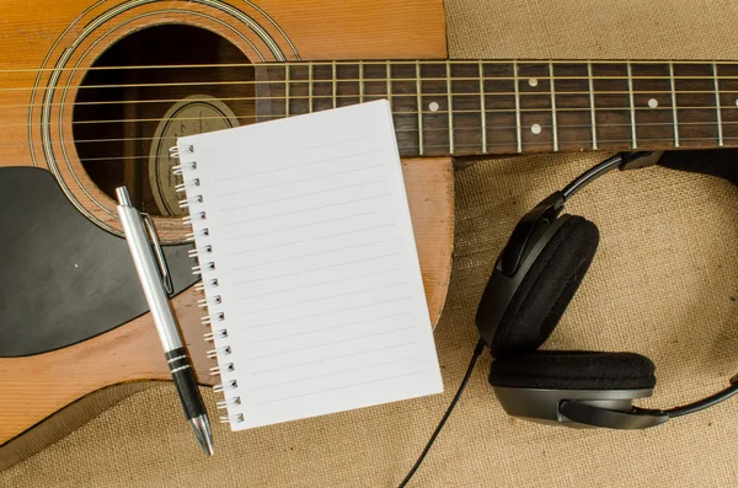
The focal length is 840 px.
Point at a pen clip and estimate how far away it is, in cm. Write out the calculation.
Location: (159, 253)
Opposite edges: (144, 213), (171, 293)
Apparent size = √((171 - 144)² + (293 - 213)²) = 84 px
Actual size ≈ 4.3 cm
Distance = focal length · actual size / apparent size = 840 · 4.3 / 84 = 43.0 cm
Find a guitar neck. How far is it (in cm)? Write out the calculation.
Location: (520, 101)
Opposite edges: (255, 94), (734, 112)
Apparent size = √((734 - 255)² + (112 - 94)²) = 479 px
Actual size ≈ 25.1 cm
Distance = focal length · actual size / apparent size = 840 · 25.1 / 479 = 44.0 cm
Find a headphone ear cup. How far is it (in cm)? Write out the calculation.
Location: (573, 371)
Opposite edges: (490, 371), (653, 371)
Apparent size = 653 - 490 = 163 px
Actual size ≈ 8.4 cm
Distance = focal length · actual size / apparent size = 840 · 8.4 / 163 = 43.3 cm
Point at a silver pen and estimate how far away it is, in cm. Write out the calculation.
Location: (162, 312)
Opposite edges: (123, 187), (209, 455)
Apparent size = √((209 - 123)² + (455 - 187)²) = 281 px
Actual size ≈ 13.9 cm
Distance = focal length · actual size / apparent size = 840 · 13.9 / 281 = 41.6 cm
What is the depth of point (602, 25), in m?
0.55
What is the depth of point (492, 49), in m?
0.55
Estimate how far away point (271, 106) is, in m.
0.44
